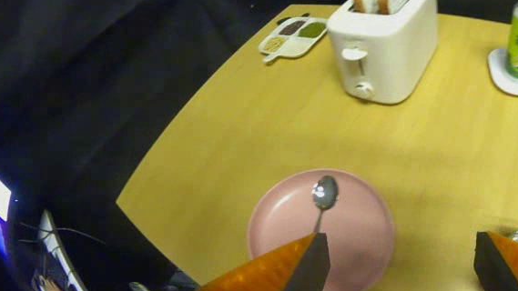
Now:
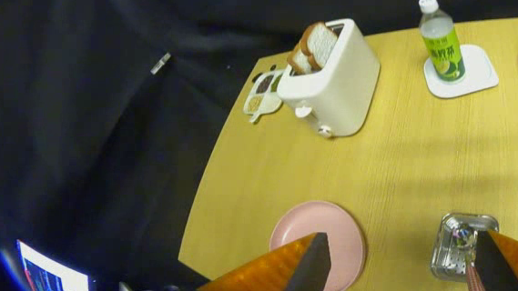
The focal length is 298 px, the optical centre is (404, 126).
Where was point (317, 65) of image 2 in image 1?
[386, 10]
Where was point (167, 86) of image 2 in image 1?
[180, 6]
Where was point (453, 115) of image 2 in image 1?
[516, 114]
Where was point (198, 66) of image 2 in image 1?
out of view
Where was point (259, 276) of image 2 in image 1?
on the gripper
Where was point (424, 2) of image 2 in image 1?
out of view
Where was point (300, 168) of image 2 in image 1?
[312, 128]
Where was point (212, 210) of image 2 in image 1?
[179, 152]
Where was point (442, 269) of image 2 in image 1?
hidden
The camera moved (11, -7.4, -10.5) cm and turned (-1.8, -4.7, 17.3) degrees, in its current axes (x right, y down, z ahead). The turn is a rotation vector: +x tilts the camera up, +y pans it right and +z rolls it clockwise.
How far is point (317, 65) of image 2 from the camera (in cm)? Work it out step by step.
Match in image 1: (386, 10)
Lens distortion: too large to triangulate
Estimated depth ≈ 53.1 cm
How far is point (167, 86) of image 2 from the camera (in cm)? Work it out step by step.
Match in image 1: (180, 6)
Lens distortion: too large to triangulate
Estimated depth ≈ 94.1 cm
